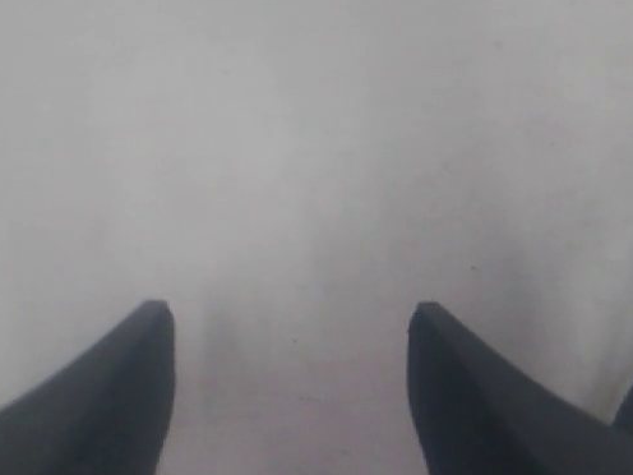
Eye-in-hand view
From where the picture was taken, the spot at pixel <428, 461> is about 11.2 cm away.
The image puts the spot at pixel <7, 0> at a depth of 16.5 cm.
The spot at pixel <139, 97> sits 16.1 cm from the camera.
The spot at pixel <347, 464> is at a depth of 15.3 cm.
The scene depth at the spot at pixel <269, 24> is 16.1 cm.
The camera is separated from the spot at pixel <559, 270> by 15.4 cm.
